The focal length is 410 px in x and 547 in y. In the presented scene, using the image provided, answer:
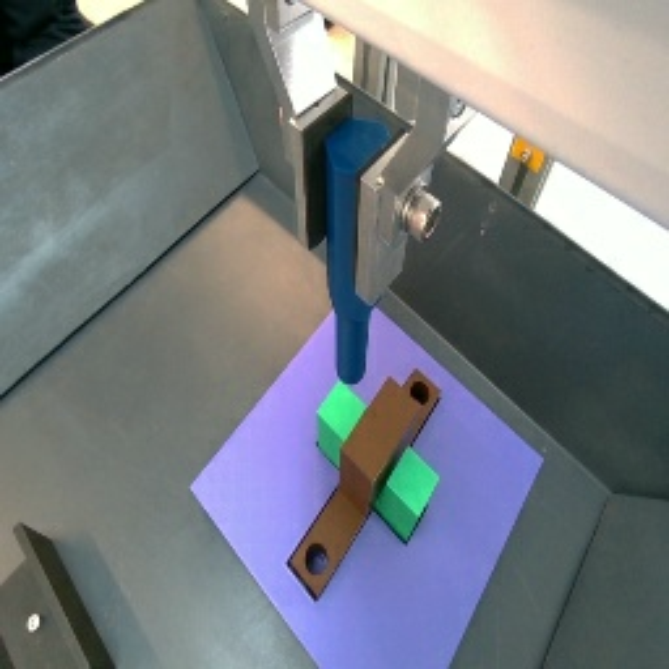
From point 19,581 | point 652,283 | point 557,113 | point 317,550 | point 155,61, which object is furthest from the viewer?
point 155,61

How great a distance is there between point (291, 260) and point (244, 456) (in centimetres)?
23.1

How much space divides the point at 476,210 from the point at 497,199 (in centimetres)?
2.3

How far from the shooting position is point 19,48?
0.655 metres

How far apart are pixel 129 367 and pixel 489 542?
40.3 cm

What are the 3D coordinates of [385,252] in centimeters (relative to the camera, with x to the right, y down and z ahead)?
(1.9, -2.0, 13.3)

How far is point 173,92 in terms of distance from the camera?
0.540 m

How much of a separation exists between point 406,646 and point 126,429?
32.3 cm

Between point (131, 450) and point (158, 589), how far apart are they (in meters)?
0.113

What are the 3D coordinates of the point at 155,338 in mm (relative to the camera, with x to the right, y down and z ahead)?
(-206, 4, 487)

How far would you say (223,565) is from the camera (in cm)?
38.5

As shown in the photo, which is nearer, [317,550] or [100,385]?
[317,550]

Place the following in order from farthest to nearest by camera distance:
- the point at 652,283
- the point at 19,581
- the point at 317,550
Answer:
the point at 652,283, the point at 19,581, the point at 317,550

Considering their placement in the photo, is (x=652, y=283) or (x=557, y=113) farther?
(x=652, y=283)

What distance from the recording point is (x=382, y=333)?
16.92 inches

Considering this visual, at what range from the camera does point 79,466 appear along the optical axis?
42.2 cm

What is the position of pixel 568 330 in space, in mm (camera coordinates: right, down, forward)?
(232, -3, 389)

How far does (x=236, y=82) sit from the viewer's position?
0.569 meters

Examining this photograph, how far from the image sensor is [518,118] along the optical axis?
67 mm

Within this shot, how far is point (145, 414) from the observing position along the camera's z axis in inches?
17.60

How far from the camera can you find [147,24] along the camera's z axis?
0.518 meters

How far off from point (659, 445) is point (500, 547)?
0.168 meters

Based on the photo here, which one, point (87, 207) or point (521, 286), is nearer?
point (521, 286)
